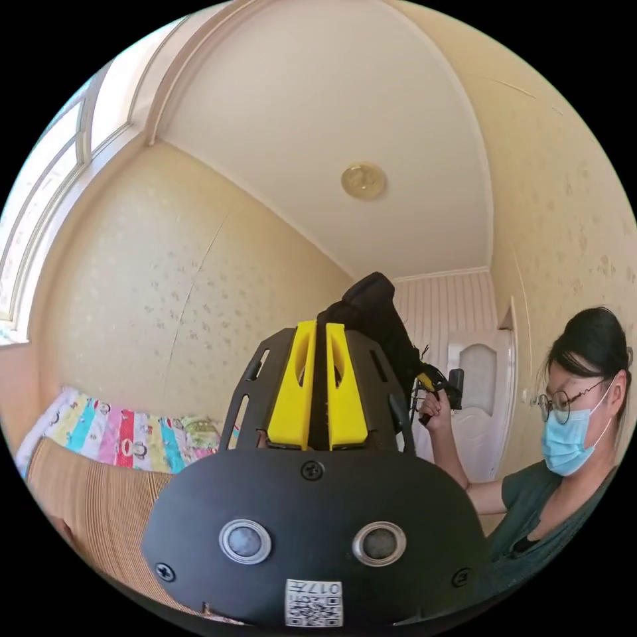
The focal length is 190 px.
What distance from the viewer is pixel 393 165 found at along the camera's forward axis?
1.579 meters

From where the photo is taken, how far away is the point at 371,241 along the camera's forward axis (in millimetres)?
2923

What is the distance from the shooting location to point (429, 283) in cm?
332.1

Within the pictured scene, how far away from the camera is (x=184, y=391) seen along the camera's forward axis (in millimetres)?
1634

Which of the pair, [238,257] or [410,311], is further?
[410,311]

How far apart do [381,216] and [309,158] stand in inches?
50.31

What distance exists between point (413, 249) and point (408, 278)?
90.8 centimetres

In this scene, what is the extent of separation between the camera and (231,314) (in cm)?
211.2

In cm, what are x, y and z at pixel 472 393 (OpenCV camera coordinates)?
(232.8, 105.6, 222.5)

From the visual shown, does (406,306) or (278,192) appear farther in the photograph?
(406,306)

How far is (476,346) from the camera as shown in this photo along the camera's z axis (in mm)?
2402

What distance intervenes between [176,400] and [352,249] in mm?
3447

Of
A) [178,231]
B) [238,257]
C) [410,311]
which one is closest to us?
[178,231]

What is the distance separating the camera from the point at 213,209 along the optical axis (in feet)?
6.044

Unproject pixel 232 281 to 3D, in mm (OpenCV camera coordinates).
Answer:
(-1098, -547, 2112)

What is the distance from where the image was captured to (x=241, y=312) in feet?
7.230

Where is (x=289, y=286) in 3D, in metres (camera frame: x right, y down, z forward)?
(-0.488, -0.583, 2.770)

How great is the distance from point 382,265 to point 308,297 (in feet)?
5.424

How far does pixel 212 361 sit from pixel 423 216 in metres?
3.334

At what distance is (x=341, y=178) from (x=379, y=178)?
0.469 m

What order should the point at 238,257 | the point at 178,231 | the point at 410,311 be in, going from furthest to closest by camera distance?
the point at 410,311 → the point at 238,257 → the point at 178,231

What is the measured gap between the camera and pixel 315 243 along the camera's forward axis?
124.38 inches

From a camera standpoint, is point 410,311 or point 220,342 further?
point 410,311
